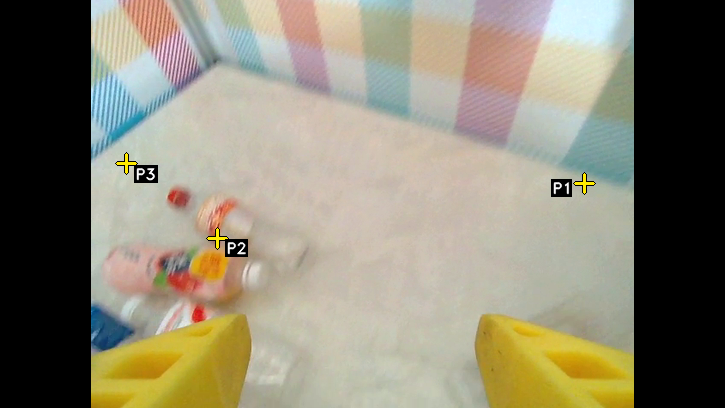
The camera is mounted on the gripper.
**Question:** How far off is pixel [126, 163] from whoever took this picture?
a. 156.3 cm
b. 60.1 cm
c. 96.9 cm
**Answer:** b.

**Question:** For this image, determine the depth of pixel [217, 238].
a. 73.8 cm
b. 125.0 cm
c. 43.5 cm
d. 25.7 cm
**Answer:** c.

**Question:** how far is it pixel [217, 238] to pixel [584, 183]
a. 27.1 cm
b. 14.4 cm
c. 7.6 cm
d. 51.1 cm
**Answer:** d.

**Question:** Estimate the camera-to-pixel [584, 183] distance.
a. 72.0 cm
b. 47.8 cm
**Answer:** b.

